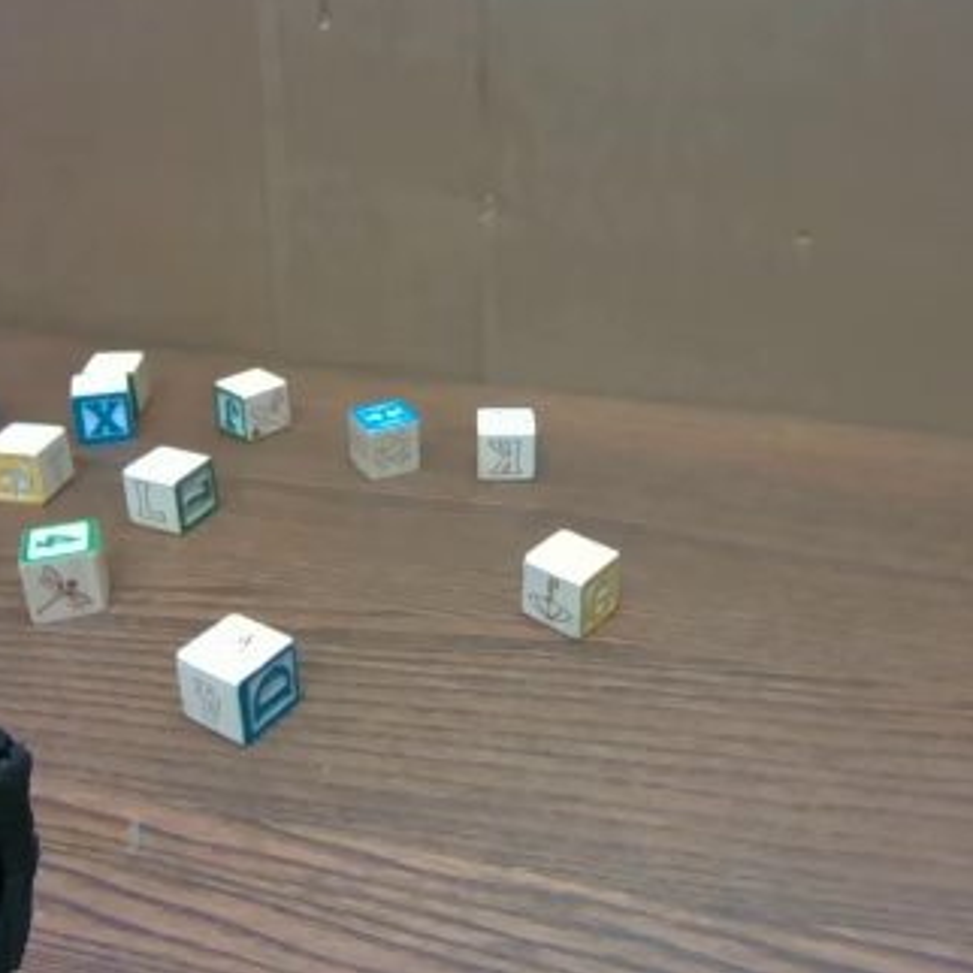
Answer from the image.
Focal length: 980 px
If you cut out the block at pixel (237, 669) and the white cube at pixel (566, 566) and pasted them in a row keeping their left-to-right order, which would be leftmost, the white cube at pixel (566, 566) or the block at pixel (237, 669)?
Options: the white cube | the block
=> the block
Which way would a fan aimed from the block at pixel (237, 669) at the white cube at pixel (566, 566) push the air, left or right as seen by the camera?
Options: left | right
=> right
